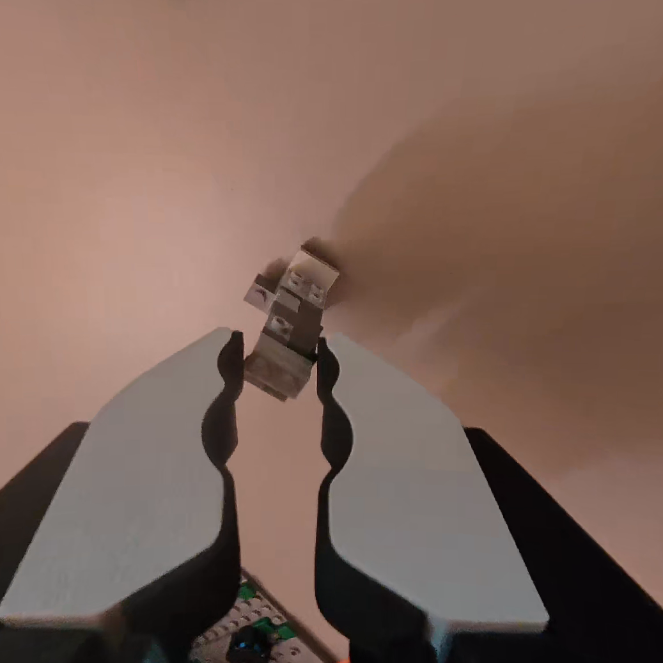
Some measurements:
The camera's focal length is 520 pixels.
Tell me which of point x=571, y=481 and point x=208, y=10 is more distant from the lens.
point x=571, y=481
Compare point x=32, y=177 with point x=421, y=25: which one is closer to the camera?
point x=421, y=25
Where along the depth axis is point x=188, y=481, counting from the camera? Roughly is fine.
8 cm
I'm wondering how far point x=360, y=281 is from point x=421, y=25. Roughly is fine.
8 cm
What's the range from the camera to point x=360, y=281? Roughly is fine.
19 cm
